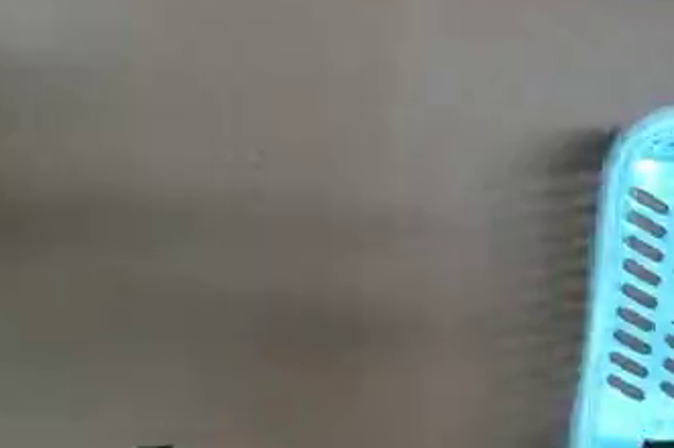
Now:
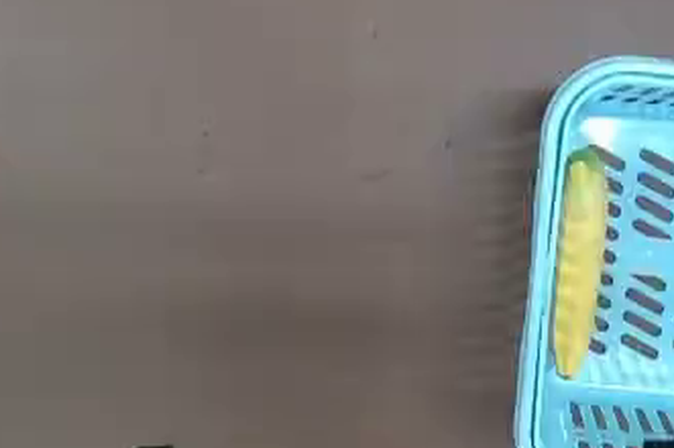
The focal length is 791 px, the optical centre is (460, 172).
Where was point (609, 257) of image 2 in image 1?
[651, 302]
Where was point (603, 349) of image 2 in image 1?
[642, 396]
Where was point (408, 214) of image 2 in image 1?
[447, 254]
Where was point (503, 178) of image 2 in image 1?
[546, 219]
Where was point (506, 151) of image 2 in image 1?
[549, 192]
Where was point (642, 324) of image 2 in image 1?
out of view
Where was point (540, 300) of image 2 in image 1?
[598, 353]
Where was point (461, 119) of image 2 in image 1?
[504, 158]
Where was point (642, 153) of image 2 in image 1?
out of view
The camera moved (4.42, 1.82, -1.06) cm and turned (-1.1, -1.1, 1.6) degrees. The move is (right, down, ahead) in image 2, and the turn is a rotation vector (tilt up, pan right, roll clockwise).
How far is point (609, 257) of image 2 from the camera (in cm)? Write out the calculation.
In image 1: (651, 302)
Lens distortion: small
With the camera's turn undone = (651, 302) rotated by (1.1, 1.1, -1.6) degrees = (670, 281)
Disparity in x = 670 - 609 = 61 px
Pixels from centre = 670 - 460 = 210 px
Depth = (focal length * move right - pixels from centre * move ahead) / disparity = (791 * 4.42 - 210 * (-1.06)) / 61 = (3496.22 - (-222.6)) / 61 = 3718.82 / 61 = 61.0 cm
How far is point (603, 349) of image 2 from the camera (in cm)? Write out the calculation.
In image 1: (642, 396)
Lens distortion: small
With the camera's turn undone = (642, 396) rotated by (1.1, 1.1, -1.6) degrees = (663, 375)
Disparity in x = 663 - 603 = 60 px
Pixels from centre = 663 - 460 = 203 px
Depth = (focal length * move right - pixels from centre * move ahead) / disparity = (791 * 4.42 - 203 * (-1.06)) / 60 = (3496.22 - (-215.18)) / 60 = 3711.4 / 60 = 61.9 cm
